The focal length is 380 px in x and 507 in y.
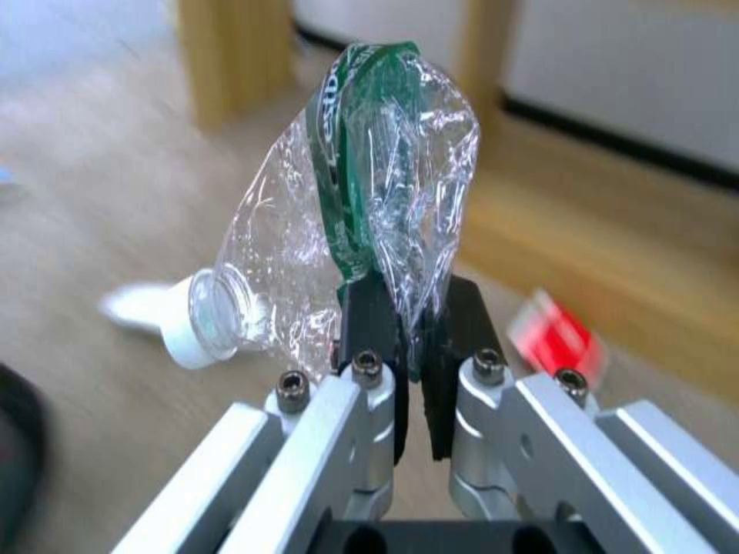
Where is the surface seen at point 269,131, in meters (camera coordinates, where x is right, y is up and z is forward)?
(-0.291, 0.311, 1.073)

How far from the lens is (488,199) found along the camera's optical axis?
75.2cm

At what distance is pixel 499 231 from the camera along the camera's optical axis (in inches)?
27.08

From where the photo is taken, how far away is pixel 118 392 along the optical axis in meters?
0.552

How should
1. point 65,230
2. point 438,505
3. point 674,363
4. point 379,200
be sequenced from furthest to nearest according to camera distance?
point 65,230 → point 674,363 → point 438,505 → point 379,200

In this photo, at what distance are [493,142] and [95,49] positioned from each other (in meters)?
1.472

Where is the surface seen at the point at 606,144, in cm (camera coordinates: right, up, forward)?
(69.1, 28.9, 109.1)

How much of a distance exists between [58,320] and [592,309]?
2.971ft

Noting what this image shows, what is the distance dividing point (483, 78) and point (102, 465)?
0.736 meters

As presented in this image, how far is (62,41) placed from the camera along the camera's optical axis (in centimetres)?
141.0

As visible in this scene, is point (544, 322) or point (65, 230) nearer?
point (544, 322)

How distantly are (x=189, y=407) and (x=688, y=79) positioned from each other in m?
1.267

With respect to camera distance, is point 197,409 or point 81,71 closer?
point 197,409

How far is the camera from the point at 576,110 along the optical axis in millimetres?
1104

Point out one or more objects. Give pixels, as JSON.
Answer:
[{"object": "crushed plastic bottle", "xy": [347, 230]}]

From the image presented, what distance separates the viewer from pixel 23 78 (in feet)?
3.903

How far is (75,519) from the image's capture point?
44.7 centimetres

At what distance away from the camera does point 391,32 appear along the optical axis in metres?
1.287
